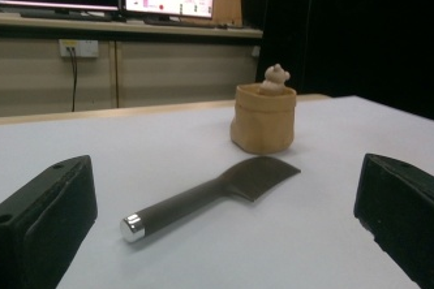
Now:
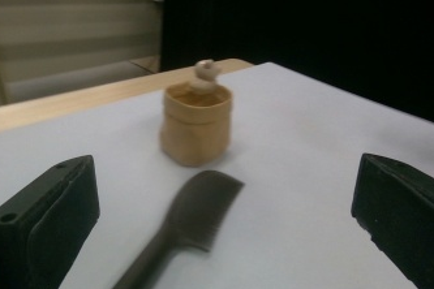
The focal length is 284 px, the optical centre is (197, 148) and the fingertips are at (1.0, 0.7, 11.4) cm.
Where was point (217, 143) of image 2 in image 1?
[279, 135]
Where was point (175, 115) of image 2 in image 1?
[243, 104]
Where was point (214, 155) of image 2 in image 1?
[276, 147]
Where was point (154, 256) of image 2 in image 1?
[206, 191]
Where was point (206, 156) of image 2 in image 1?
[268, 145]
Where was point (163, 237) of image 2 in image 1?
[216, 182]
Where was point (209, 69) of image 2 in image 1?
[277, 73]
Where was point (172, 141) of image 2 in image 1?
[240, 130]
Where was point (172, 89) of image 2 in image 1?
[244, 88]
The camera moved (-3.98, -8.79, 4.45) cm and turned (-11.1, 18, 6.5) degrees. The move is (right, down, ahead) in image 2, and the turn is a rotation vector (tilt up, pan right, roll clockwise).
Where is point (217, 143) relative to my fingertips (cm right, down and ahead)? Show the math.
Same point in image 1: (279, 135)
Lens distortion: small
With the camera's turn undone = (279, 135) rotated by (11.1, -18, -6.5) degrees = (183, 76)
Parallax in y = 76 - 143 = -67 px
Pixels from centre = 76 - 148 = -72 px
Depth = (focal length × move down - pixels from centre × move ahead) / parallax = (284 × (-8.79) - (-72) × 4.45) / (-67) = (-2496.36 - (-320.4)) / (-67) = -2175.96 / (-67) = 32.5 cm
Right of the camera = (x - centre x) × depth / focal length = (217 - 197) × 32.5 / 284 = 2.3 cm
Down from the camera = (y - centre y) × depth / focal length = (143 - 148) × 32.5 / 284 = -0.6 cm
From the fingertips = (right, down, depth) - fingertips = (2.3, -0.6, 32.5) - (1.0, 0.7, 11.4) = (1.3, -1.3, 21.1) cm
Between the fingers? no
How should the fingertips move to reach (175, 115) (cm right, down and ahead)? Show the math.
Same point in image 1: (243, 104)
Lens distortion: small
With the camera's turn undone = (243, 104) rotated by (11.1, -18, -6.5) degrees = (144, 45)
Parallax in y = 45 - 115 = -70 px
Pixels from centre = 45 - 148 = -103 px
Depth = (focal length × move down - pixels from centre × move ahead) / parallax = (284 × (-8.79) - (-103) × 4.45) / (-70) = (-2496.36 - (-458.35)) / (-70) = -2038.01 / (-70) = 29.1 cm
Right of the camera = (x - centre x) × depth / focal length = (175 - 197) × 29.1 / 284 = -2.3 cm
Down from the camera = (y - centre y) × depth / focal length = (115 - 148) × 29.1 / 284 = -3.4 cm
From the fingertips = (right, down, depth) - fingertips = (-2.3, -3.4, 29.1) - (1.0, 0.7, 11.4) = (-3.3, -4.1, 17.7) cm
Between the fingers? no
